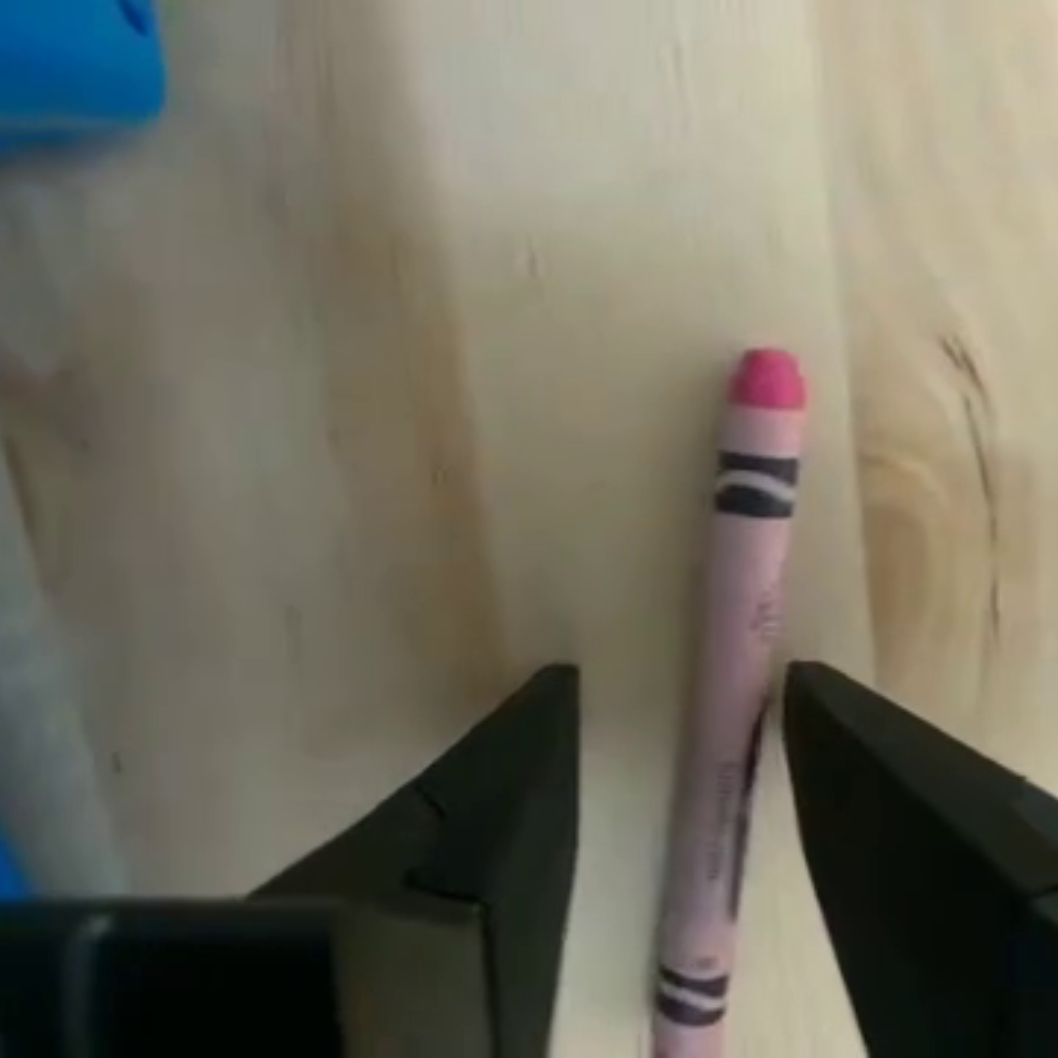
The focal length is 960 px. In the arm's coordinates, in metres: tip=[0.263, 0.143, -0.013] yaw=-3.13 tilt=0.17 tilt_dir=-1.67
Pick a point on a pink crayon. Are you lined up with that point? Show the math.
Pink crayon: at (721, 706)
Where the gripper would land: (696, 695)
Offset right in the picture ≈ 0.003 m
Offset up in the picture ≈ 0.000 m
Picture right, in the arm's axes = (cos(yaw), sin(yaw)) = (cos(-3.13), sin(-3.13)) = (-1.000, -0.012)
Picture up, in the arm's axes = (-sin(yaw), cos(yaw)) = (0.012, -1.000)
Move = offset right × picture right + offset up × picture up = 0.003 × (-1.000, -0.012) + 0.000 × (0.012, -1.000) = (-0.003, 0.000) m
Target = tip + move = (0.263, 0.143) + (-0.003, 0.000) = (0.260, 0.143) m
Length of the move = √((-0.003)² + 0.000²) = 0.003 m
Lined up (within 0.02 m)? 0.003 < 0.02, so yes
